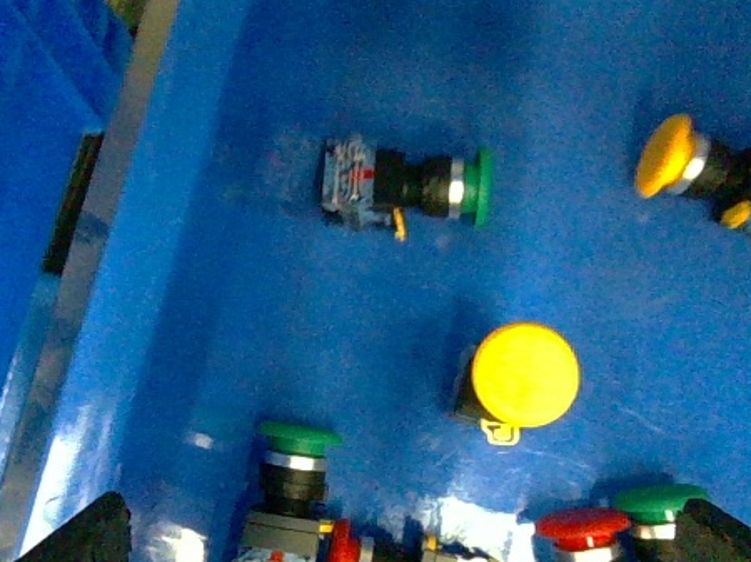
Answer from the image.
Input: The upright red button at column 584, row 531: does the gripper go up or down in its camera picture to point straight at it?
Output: down
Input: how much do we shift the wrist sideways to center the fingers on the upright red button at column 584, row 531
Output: right by 8.8 cm
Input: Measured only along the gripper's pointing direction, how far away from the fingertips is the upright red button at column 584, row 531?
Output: about 11.2 cm
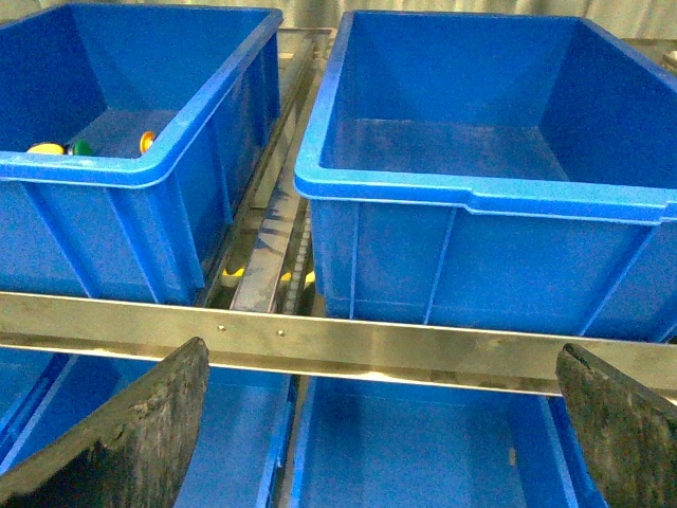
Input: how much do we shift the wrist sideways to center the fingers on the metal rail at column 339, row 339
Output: left by 0.7 cm
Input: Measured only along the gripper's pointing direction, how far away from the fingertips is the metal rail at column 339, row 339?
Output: about 19.8 cm
